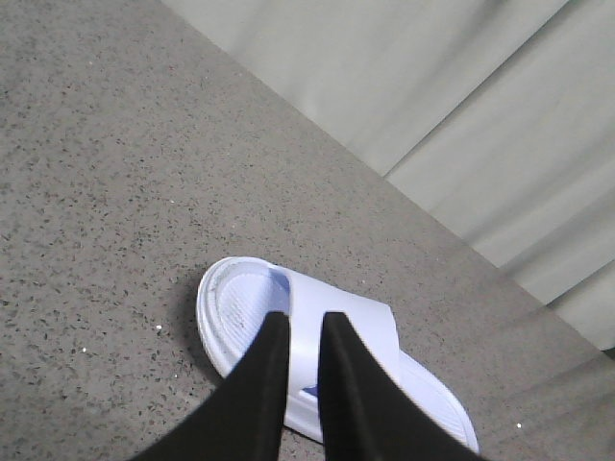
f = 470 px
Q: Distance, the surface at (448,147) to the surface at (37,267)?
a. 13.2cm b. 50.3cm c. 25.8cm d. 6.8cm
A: b. 50.3cm
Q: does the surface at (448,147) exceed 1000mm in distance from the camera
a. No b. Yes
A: a. No
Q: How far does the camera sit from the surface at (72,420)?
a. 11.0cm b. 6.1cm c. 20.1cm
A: c. 20.1cm
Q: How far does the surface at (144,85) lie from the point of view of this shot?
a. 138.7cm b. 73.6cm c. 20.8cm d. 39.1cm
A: d. 39.1cm
